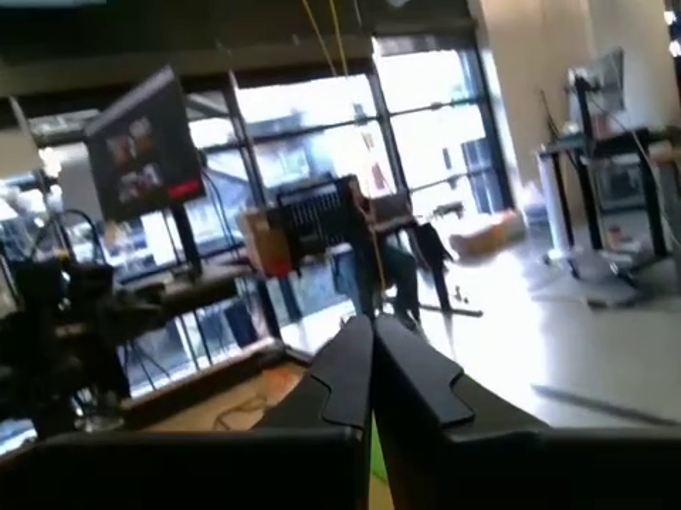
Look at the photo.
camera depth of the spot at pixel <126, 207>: 133.5 centimetres
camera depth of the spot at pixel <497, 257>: 461.0 centimetres
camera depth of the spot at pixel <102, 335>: 56.5 centimetres
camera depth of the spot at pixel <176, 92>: 114.7 centimetres
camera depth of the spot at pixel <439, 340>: 298.0 centimetres
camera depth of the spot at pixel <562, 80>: 462.1 centimetres
